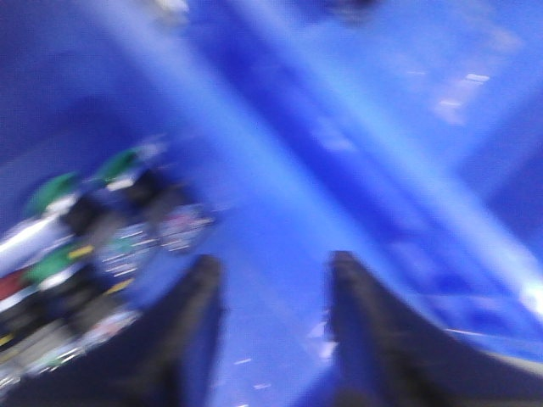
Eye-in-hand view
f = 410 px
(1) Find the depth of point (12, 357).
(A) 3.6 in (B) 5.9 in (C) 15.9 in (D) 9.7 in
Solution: (D) 9.7 in
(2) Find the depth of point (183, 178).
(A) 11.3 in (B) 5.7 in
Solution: (A) 11.3 in
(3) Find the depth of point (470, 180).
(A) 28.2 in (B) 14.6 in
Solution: (B) 14.6 in
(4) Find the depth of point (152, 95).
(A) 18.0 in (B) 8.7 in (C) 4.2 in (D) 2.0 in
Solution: (B) 8.7 in
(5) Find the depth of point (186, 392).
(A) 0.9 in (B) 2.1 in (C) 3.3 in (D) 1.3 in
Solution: (C) 3.3 in
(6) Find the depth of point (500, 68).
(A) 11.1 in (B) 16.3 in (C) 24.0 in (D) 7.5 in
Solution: (B) 16.3 in
